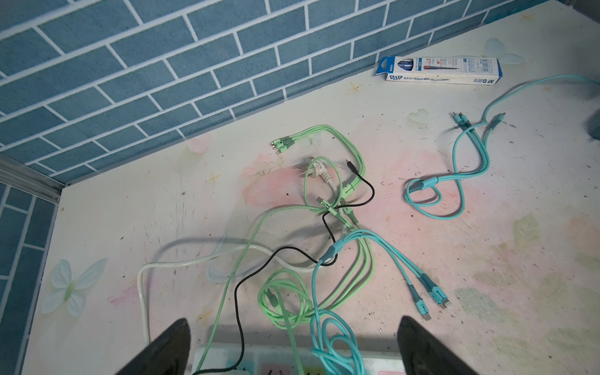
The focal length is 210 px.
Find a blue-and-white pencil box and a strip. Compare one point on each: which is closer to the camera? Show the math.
Blue-and-white pencil box: at (441, 70), depth ≈ 38.7 cm
Strip: at (220, 352), depth ≈ 27.8 cm
Comparison: 27.8 < 38.7
Closer to the camera: strip
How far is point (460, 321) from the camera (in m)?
0.248
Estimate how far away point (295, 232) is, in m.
0.326
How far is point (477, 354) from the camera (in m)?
0.234
